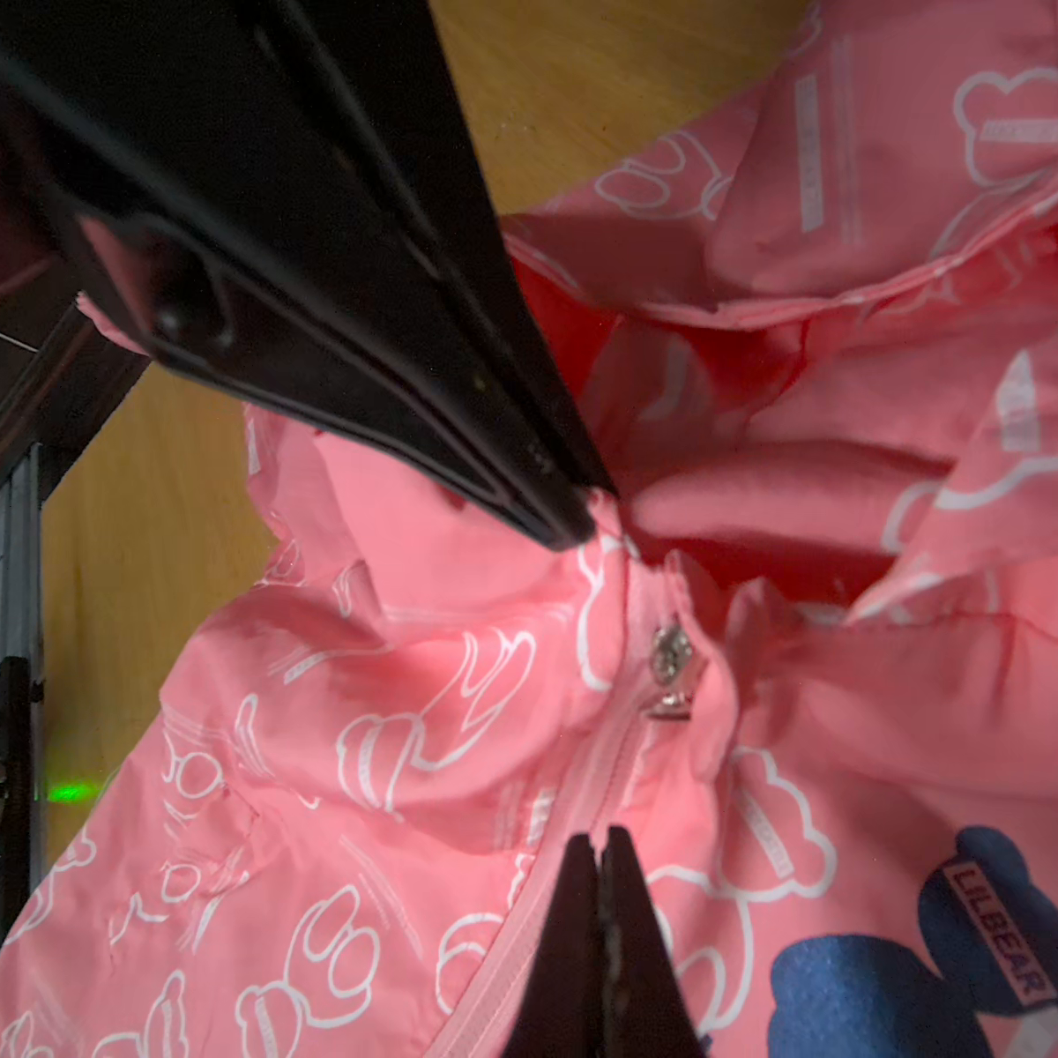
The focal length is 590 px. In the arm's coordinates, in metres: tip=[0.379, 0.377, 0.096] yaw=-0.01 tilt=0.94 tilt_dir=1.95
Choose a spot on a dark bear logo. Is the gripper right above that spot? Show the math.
Dark bear logo: at (863, 1001)
Going straight down, the gripper lands at: (667, 841)
Offset right in the image ≈ 0.035 m
Offset up in the image ≈ -0.024 m
Image right, in the arm's axes = (cos(yaw), sin(yaw)) = (cos(-0.01), sin(-0.01)) = (1.000, -0.010)
Image up, in the arm's axes = (-sin(yaw), cos(yaw)) = (0.010, 1.000)
Move = offset right × image right + offset up × image up = 0.035 × (1.000, -0.010) + (-0.024) × (0.010, 1.000) = (0.035, -0.024) m
Goal = tip + move = (0.379, 0.377) + (0.035, -0.024) = (0.414, 0.353) m
Distance to move = √(0.035² + (-0.024)²) = 0.042 m
Lined up (within 0.02 m)? 0.042 ≥ 0.02, so no
